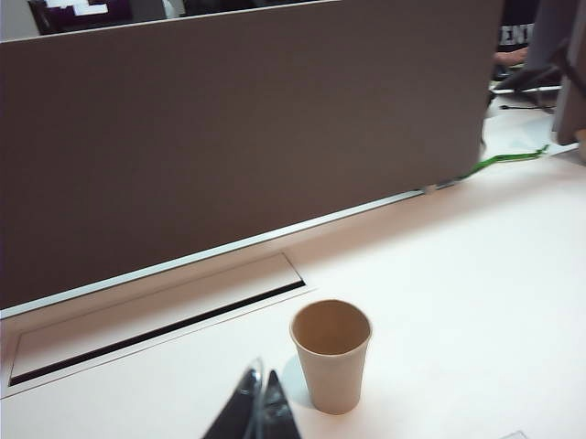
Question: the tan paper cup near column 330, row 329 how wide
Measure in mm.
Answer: Around 61 millimeters across.

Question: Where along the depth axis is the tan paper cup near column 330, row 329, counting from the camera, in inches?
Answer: Depth: 16.8 inches.

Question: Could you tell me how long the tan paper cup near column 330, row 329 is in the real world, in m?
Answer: 0.106 meters end to end.

